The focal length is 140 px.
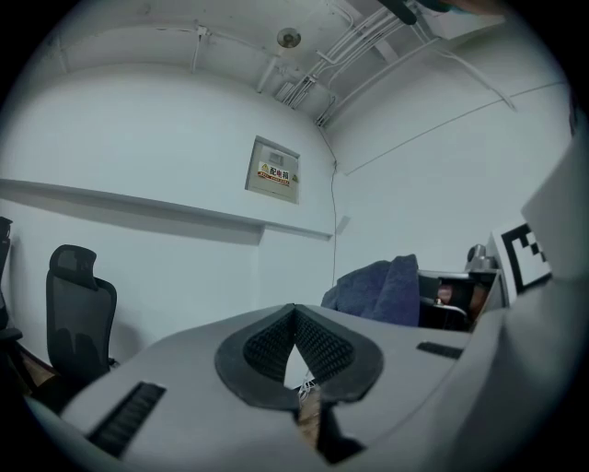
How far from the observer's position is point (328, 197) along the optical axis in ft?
4.578

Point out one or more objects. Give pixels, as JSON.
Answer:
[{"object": "cloth", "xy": [379, 289]}]

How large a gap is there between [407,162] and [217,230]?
1.601 m

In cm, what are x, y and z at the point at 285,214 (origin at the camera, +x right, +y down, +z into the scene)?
(-7.0, -16.7, 105.7)

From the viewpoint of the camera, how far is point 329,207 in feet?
4.479

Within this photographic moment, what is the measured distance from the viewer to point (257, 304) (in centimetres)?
94.4

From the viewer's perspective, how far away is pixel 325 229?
1265mm

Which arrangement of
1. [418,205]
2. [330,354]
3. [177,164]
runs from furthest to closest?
[418,205] > [177,164] > [330,354]

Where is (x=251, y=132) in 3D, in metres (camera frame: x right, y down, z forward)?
(-0.384, -0.924, 1.039)

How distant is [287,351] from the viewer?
0.307 ft

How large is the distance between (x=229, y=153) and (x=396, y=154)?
1.407 meters

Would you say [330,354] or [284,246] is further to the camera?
[284,246]

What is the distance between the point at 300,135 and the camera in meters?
1.396

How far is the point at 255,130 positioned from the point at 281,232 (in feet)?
3.194

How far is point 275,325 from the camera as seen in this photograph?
79mm

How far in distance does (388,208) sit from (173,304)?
1.719 meters

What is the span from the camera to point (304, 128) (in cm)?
147.9
